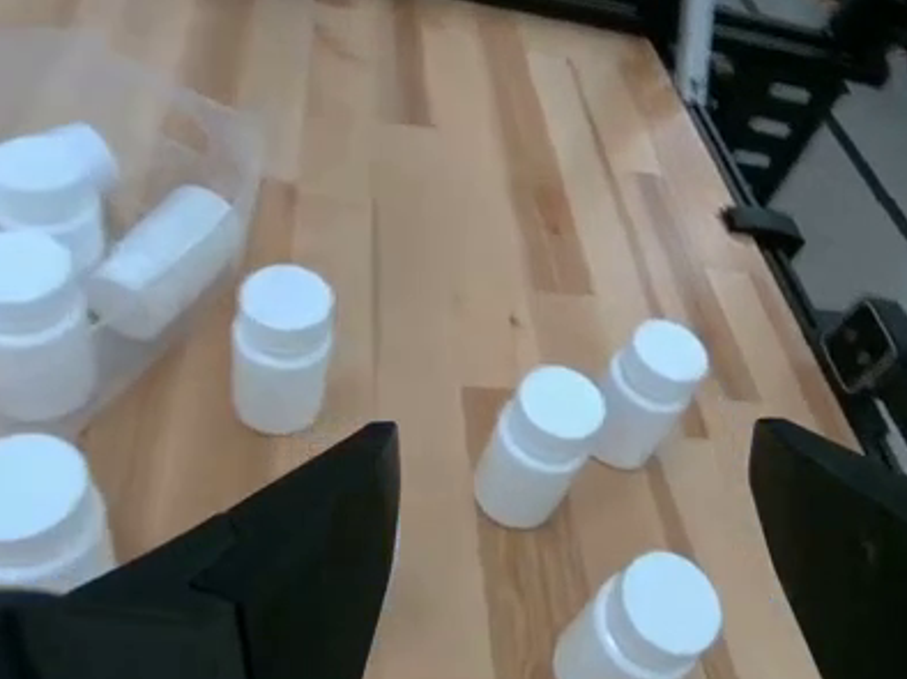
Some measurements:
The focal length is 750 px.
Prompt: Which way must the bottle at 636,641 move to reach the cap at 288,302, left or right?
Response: left

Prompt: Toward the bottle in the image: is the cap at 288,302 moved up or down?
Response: down

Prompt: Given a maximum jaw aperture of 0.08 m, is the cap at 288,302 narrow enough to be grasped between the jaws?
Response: yes

